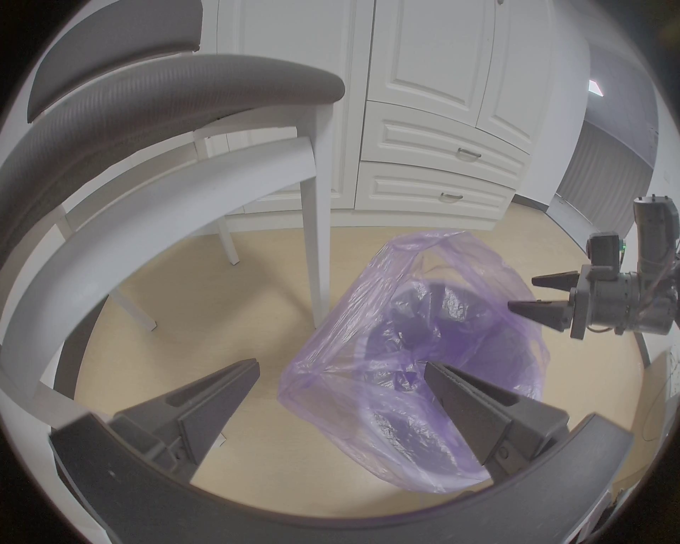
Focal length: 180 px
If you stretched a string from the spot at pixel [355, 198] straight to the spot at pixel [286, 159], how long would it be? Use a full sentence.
A string stretched from the spot at pixel [355, 198] to the spot at pixel [286, 159] would measure 535 millimeters.
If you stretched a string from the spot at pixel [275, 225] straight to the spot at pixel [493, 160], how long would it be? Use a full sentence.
A string stretched from the spot at pixel [275, 225] to the spot at pixel [493, 160] would measure 914 millimeters.
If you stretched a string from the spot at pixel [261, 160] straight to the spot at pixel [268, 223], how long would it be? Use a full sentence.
A string stretched from the spot at pixel [261, 160] to the spot at pixel [268, 223] would measure 603 millimeters.
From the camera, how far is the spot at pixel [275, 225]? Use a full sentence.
The camera is separated from the spot at pixel [275, 225] by 675 millimeters.
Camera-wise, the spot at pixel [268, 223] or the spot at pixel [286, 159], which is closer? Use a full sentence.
When the spot at pixel [268, 223] and the spot at pixel [286, 159] are compared by distance to the camera, the closer is the spot at pixel [286, 159].
